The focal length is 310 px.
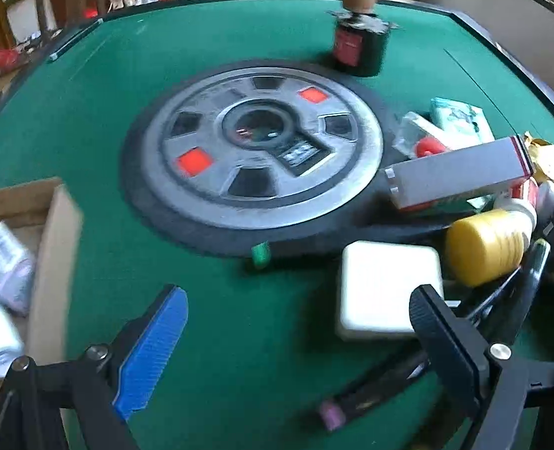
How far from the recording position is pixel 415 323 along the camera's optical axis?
9.6 cm

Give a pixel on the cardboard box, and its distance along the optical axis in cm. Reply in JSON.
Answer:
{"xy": [56, 216], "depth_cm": 14.4}

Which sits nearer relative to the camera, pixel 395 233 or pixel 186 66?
pixel 395 233

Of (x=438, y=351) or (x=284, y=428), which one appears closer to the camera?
(x=438, y=351)

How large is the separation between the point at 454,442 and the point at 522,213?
142 millimetres

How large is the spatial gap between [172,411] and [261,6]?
531 millimetres

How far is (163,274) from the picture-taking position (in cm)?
16.6

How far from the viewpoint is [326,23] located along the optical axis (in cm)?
36.5

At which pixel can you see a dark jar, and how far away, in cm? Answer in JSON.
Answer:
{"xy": [357, 42], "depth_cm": 24.8}

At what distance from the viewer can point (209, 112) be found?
0.24m

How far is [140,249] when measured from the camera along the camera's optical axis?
0.571 ft

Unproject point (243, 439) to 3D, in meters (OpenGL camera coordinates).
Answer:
(-0.018, -0.101, -0.118)

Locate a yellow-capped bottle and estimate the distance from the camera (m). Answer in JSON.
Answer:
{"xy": [484, 251], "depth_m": 0.130}

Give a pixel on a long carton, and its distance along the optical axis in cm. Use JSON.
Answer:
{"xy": [455, 176], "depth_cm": 15.1}

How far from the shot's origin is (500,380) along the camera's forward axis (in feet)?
0.17

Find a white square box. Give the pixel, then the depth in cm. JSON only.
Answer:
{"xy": [385, 291], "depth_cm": 13.5}

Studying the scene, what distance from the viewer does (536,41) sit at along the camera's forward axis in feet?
2.34

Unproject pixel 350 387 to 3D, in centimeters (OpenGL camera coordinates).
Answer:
(3.4, -7.8, -12.8)

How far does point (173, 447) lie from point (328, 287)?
0.390ft

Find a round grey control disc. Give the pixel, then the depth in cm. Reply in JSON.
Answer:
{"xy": [250, 151], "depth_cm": 21.4}

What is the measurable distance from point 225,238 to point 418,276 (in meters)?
0.11

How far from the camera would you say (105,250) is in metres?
0.17

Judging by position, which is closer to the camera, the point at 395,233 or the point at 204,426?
the point at 204,426
